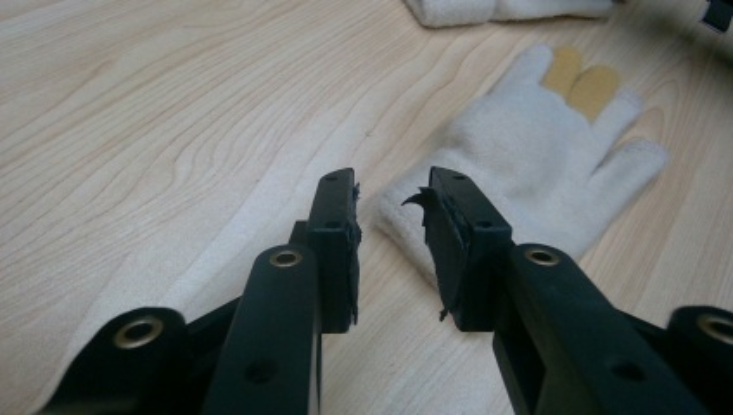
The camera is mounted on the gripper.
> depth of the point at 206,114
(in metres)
The depth is 0.185 metres.
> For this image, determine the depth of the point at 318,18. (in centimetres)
I'd estimate 23.4 centimetres.
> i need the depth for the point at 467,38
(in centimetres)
Roughly 25.0 centimetres from the viewpoint.
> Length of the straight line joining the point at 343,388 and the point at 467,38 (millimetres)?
My estimate is 225 millimetres.
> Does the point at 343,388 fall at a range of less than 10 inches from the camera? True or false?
True
